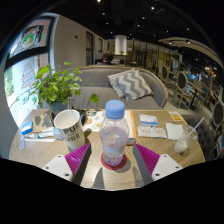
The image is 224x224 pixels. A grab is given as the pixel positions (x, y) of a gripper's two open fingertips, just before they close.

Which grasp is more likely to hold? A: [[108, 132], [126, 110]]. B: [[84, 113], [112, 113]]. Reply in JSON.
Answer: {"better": "A", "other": "finger_hits_object"}

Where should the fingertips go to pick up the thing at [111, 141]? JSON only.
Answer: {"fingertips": [[98, 120], [130, 123]]}

